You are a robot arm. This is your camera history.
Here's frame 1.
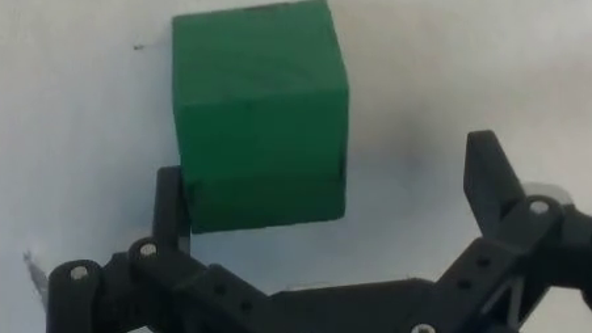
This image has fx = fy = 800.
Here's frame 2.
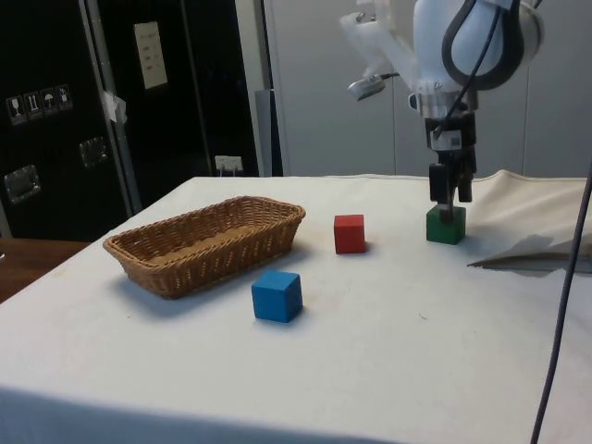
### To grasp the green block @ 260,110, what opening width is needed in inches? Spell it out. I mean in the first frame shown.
two inches

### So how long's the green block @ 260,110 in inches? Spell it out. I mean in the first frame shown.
three inches

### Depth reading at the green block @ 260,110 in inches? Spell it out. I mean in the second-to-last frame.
nine inches

